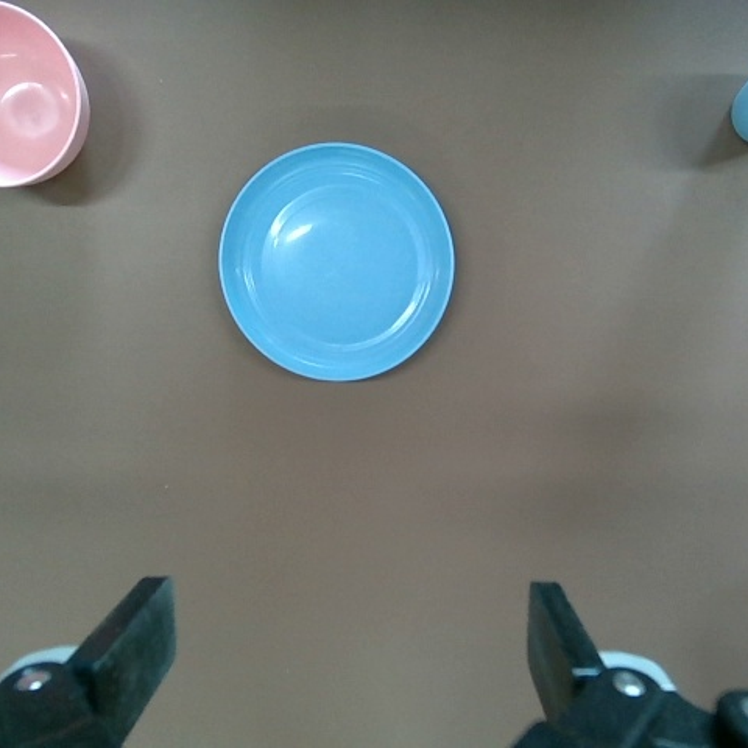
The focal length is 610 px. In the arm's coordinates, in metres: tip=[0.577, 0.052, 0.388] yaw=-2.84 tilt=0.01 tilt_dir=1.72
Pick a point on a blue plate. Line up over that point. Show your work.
Blue plate: at (335, 245)
Spot straight below the gripper: (381, 388)
Gap right in the image ≈ -0.038 m
Gap up in the image ≈ 0.128 m
Image right, in the arm's axes = (cos(yaw), sin(yaw)) = (cos(-2.84), sin(-2.84)) = (-0.955, -0.297)
Image up, in the arm's axes = (-sin(yaw), cos(yaw)) = (0.297, -0.955)
Move = gap right × image right + gap up × image up = -0.038 × (-0.955, -0.297) + 0.128 × (0.297, -0.955) = (0.074, -0.111) m
Goal = tip + move = (0.577, 0.052) + (0.074, -0.111) = (0.651, -0.059) m
Distance to move = √(0.074² + (-0.111)²) = 0.133 m
Lined up to begin with (within 0.02 m)? 0.133 ≥ 0.02, so no
